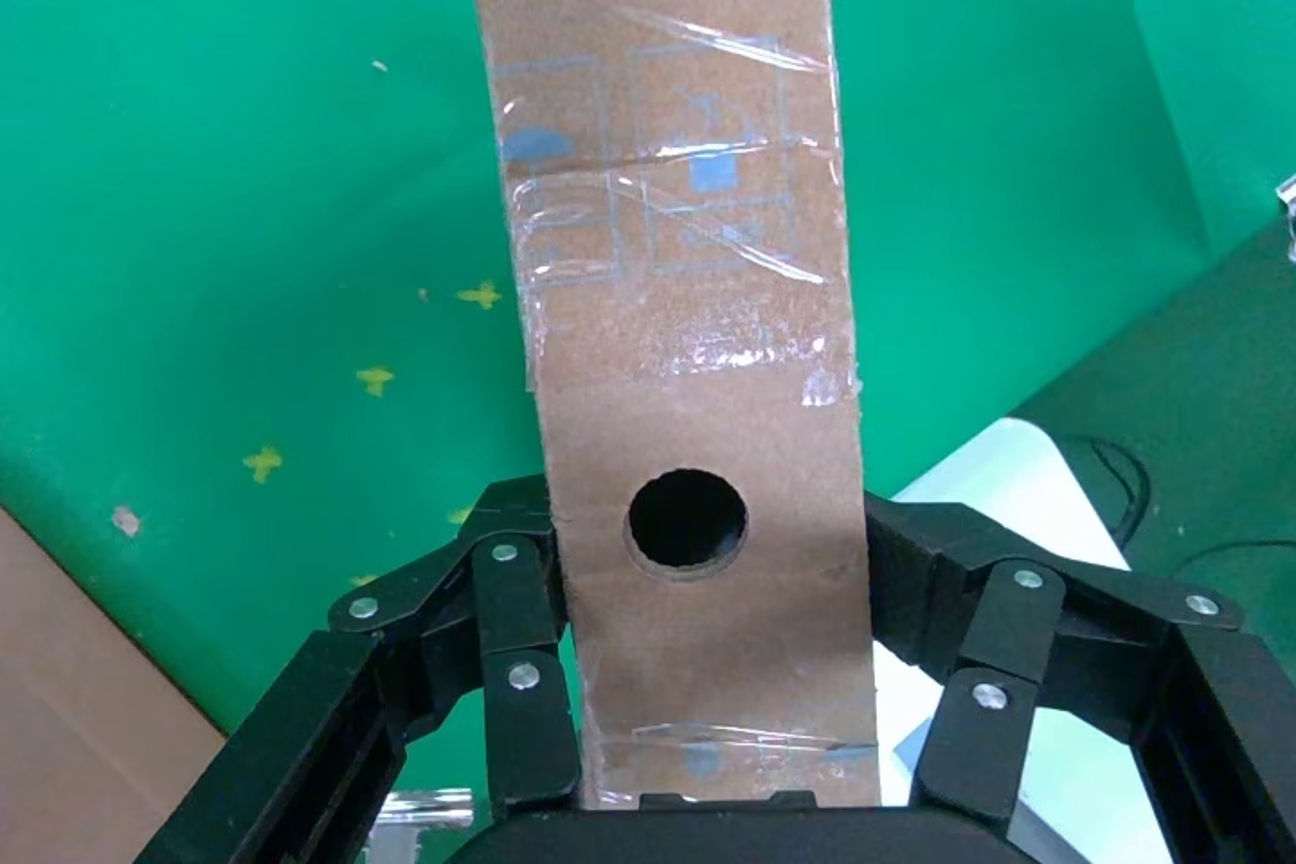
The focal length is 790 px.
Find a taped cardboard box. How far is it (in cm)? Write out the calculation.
Pixel: (665, 99)
Edges: (540, 411), (858, 389)
Span in the image = sqrt((858 - 540)**2 + (411 - 389)**2) = 319 px
Physical span ~ 5.1 cm
Depth = focal length * physical span / span in the image = 790 * 5.1 / 319 = 12.6 cm
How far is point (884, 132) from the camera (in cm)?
37.9
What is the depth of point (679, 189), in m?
0.120
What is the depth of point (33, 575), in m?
0.305
